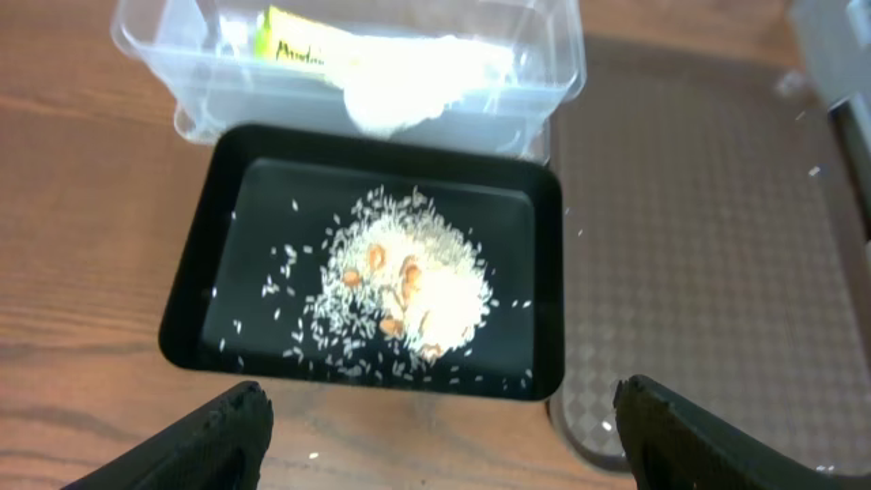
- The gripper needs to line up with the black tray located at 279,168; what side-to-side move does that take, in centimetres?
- Roughly 13 centimetres left.
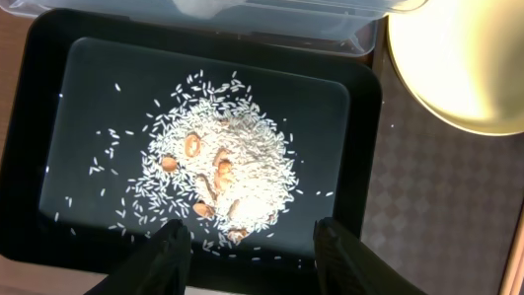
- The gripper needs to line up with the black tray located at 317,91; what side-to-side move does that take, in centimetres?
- Roughly 6 centimetres right.
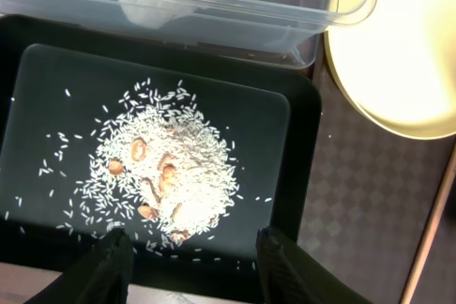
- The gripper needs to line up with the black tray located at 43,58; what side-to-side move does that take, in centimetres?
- Roughly 13 centimetres left.
